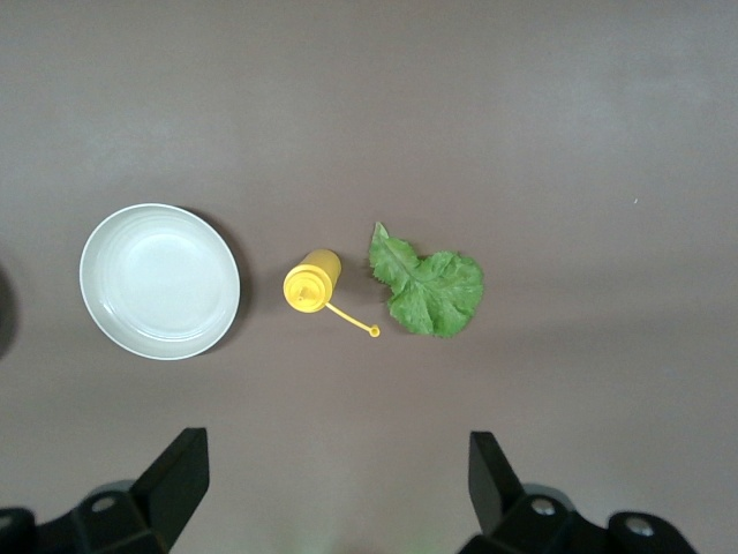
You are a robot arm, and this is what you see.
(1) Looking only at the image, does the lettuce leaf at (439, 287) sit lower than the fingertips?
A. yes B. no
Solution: B
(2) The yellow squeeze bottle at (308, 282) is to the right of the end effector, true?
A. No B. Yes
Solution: A
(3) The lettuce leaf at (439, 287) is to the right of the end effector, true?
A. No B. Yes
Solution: B
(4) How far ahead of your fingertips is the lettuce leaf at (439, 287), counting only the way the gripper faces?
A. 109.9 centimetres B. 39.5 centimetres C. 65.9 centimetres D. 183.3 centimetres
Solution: B
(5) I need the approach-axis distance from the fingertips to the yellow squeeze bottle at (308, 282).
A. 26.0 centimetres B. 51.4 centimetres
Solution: A
